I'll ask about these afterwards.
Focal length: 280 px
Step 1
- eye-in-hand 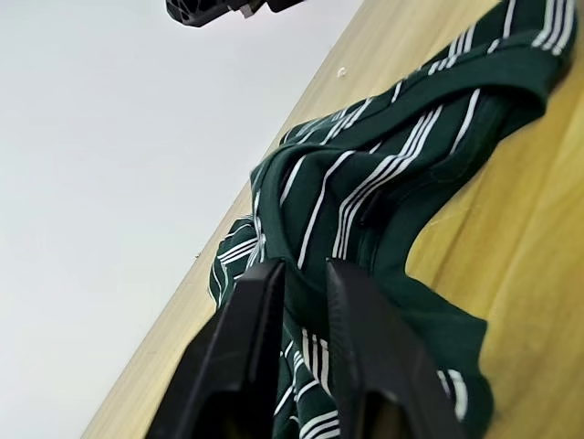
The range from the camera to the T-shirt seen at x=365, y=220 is 0.118 metres.
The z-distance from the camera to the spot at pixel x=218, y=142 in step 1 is 0.613 metres.
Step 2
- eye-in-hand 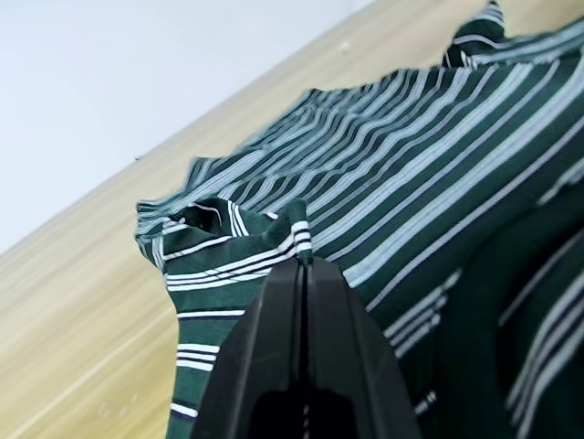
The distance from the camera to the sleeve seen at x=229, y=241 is 0.170 metres.
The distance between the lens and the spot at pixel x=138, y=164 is 0.539 metres.
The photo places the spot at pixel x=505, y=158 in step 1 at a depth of 0.107 metres.
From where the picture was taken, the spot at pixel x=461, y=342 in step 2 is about 0.087 metres away.
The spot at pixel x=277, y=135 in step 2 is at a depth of 0.344 metres.
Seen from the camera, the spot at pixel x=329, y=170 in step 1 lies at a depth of 0.109 metres.
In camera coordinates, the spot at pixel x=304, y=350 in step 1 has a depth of 0.097 metres.
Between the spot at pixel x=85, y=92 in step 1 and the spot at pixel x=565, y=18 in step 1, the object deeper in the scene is the spot at pixel x=85, y=92 in step 1.
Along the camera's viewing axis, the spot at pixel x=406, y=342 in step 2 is 0.095 metres out.
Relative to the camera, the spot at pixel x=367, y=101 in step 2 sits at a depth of 0.295 metres.
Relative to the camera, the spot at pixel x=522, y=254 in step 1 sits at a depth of 0.085 metres.
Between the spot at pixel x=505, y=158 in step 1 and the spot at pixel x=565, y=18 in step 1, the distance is 0.057 metres.
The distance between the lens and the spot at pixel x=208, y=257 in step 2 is 0.170 metres.
